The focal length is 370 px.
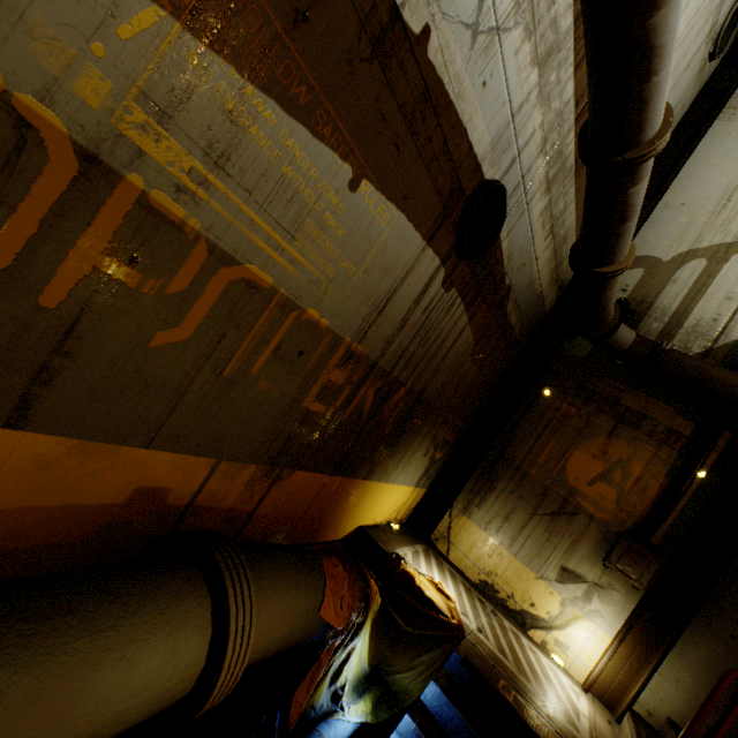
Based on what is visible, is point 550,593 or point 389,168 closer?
point 389,168

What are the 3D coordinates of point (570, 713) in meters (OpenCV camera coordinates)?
(2.42, 4.14, 4.43)

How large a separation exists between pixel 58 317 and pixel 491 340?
5.32 m

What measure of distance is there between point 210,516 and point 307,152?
9.81ft

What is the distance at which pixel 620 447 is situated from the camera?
6.10 meters

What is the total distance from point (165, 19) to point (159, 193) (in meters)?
0.70

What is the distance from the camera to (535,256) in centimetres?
547

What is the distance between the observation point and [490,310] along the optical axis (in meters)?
5.28

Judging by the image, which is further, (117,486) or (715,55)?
(715,55)

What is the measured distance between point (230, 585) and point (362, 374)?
88.1 inches

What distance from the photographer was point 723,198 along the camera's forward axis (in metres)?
6.55

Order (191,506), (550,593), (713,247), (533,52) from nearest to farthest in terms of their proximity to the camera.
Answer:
(191,506) → (533,52) → (550,593) → (713,247)

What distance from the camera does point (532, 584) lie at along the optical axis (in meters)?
6.07

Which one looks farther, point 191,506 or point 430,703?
point 430,703

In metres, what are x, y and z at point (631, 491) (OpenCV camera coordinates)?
(4.16, 1.95, 5.85)

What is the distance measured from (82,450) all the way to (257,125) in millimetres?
2143

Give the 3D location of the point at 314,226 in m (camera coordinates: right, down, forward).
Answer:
(-0.38, -1.00, 2.59)

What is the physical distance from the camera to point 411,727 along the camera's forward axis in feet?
11.5

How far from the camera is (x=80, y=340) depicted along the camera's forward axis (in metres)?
1.93

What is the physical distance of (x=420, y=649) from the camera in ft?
15.2

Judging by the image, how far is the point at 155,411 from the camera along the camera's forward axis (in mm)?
2414

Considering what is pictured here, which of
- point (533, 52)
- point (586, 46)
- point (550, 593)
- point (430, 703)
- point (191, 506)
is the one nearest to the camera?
point (586, 46)

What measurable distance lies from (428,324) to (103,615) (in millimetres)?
3612
